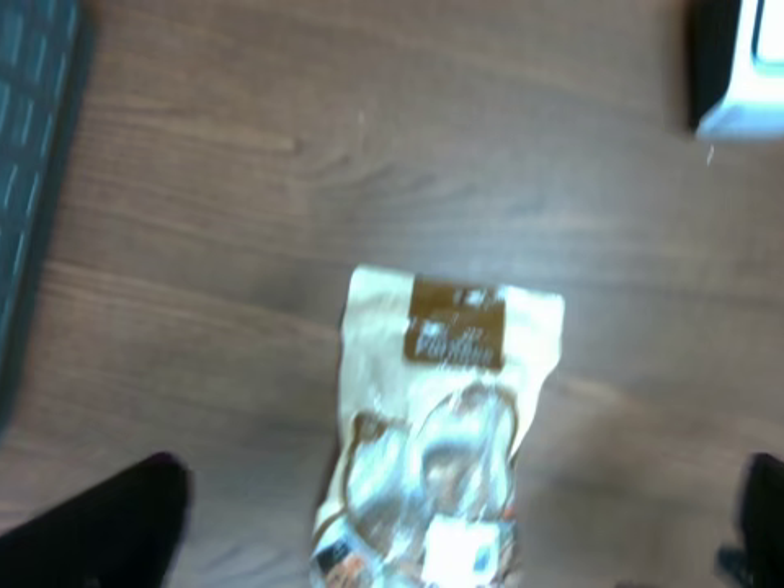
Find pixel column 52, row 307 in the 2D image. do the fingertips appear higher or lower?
Lower.
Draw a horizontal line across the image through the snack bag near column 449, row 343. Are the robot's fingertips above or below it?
Below.
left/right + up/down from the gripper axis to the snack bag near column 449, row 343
Left 0.003 meters; down 0.121 meters.
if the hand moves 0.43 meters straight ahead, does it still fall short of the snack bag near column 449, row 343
No.
